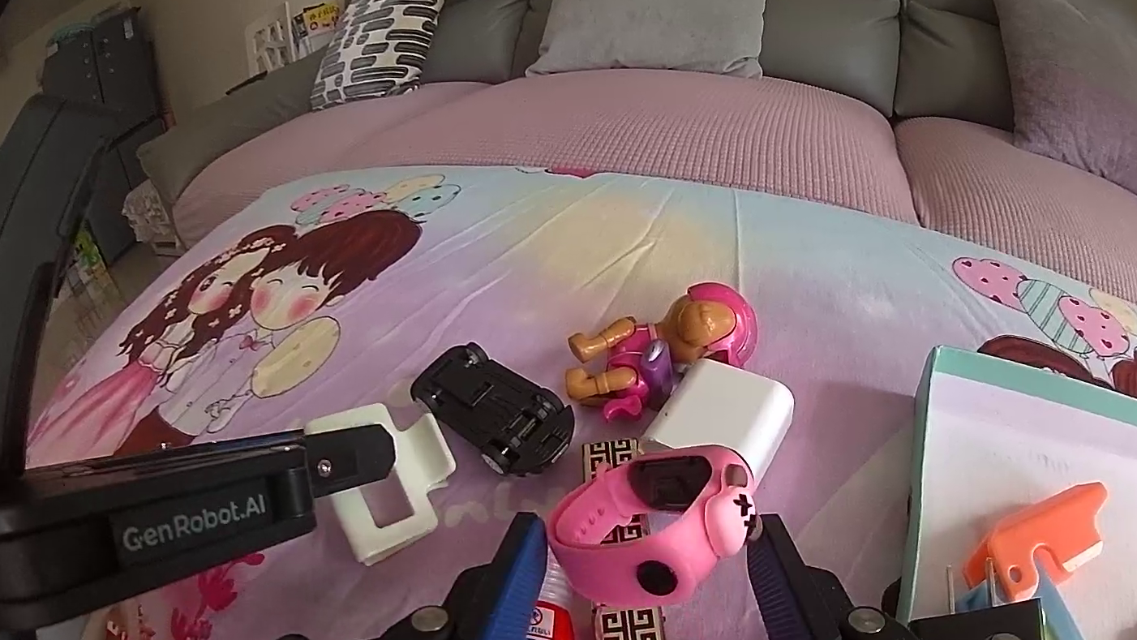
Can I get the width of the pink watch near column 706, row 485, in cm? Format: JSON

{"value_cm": 4.6}

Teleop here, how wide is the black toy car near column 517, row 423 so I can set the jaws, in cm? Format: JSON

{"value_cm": 3.2}

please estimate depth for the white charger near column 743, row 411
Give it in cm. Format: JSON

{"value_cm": 17.0}

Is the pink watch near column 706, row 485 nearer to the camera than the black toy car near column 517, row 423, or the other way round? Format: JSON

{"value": "pink watch"}

